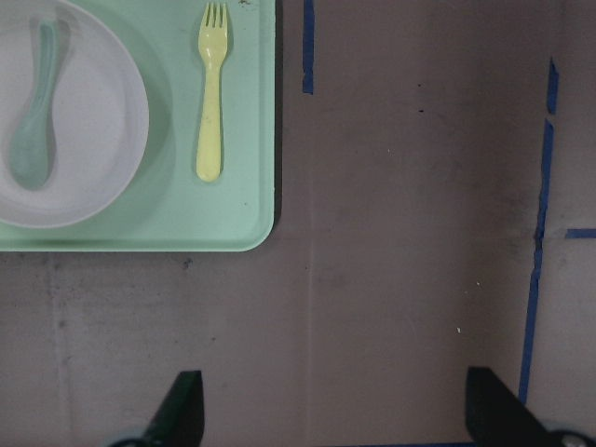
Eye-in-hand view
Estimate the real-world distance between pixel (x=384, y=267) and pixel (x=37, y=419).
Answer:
0.383 meters.
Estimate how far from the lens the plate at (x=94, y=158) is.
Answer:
0.396 meters.
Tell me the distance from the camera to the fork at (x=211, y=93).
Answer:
0.389 meters.
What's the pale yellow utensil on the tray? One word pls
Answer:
Fork
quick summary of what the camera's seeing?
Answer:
A pale green tray holding a yellow fork and a white round dish with a spoon in it sits on a brownish surface marked with blue tape, with dark gripper tips at the bottom edge.
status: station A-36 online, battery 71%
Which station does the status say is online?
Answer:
Station A-36 is online.
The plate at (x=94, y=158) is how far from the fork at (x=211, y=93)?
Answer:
0.124 meters.
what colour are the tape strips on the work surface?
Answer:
The tape strips are blue.
